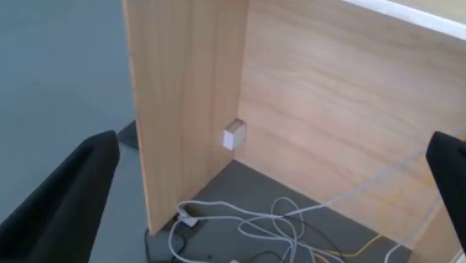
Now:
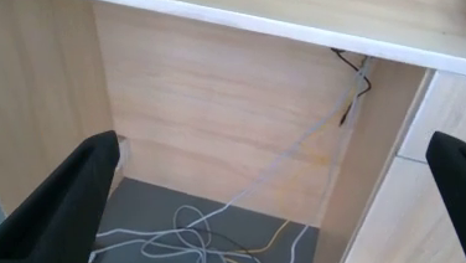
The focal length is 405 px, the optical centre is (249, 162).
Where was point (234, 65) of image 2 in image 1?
[367, 71]
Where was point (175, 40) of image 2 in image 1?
[316, 39]
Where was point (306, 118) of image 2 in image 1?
[426, 134]
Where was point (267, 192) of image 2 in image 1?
[366, 201]
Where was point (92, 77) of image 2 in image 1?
[233, 61]
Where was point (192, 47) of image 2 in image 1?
[330, 49]
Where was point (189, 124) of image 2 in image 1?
[307, 120]
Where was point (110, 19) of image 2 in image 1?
[262, 12]
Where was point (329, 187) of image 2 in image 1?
[432, 209]
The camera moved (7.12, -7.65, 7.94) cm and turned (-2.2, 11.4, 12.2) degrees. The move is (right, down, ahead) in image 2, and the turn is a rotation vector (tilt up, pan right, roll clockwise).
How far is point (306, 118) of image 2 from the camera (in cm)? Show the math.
Same point in image 1: (426, 134)
Lens distortion: small
With the camera's turn undone = (426, 134) rotated by (2.2, -11.4, -12.2) degrees = (327, 94)
Disparity in y = 94 - 118 = -24 px
Pixels from centre = 94 - 162 = -68 px
Depth = (focal length * move down - pixels from centre * move ahead) / disparity = (405 * (-7.65) - (-68) * 7.94) / (-24) = (-3098.25 - (-539.92)) / (-24) = -2558.33 / (-24) = 106.6 cm
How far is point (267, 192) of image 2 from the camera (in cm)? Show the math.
Same point in image 1: (366, 201)
Lens distortion: small
With the camera's turn undone = (366, 201) rotated by (2.2, -11.4, -12.2) degrees = (287, 168)
Disparity in y = 168 - 192 = -24 px
Pixels from centre = 168 - 162 = 6 px
Depth = (focal length * move down - pixels from centre * move ahead) / disparity = (405 * (-7.65) - 6 * 7.94) / (-24) = (-3098.25 - 47.64) / (-24) = -3145.89 / (-24) = 131.1 cm
